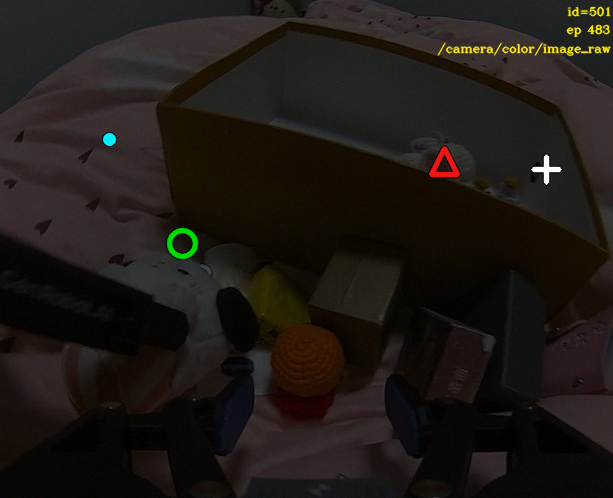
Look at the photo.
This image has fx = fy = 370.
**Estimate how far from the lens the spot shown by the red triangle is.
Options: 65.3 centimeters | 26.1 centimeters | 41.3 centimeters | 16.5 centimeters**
26.1 centimeters

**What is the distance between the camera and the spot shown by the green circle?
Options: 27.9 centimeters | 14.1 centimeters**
27.9 centimeters

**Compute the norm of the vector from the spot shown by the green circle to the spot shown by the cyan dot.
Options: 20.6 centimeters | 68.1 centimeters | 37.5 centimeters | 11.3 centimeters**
11.3 centimeters

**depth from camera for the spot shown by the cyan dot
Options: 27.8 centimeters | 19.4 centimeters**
27.8 centimeters

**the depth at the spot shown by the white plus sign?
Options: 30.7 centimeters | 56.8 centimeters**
30.7 centimeters

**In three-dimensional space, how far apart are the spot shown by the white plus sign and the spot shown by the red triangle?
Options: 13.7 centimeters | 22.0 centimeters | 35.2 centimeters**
13.7 centimeters

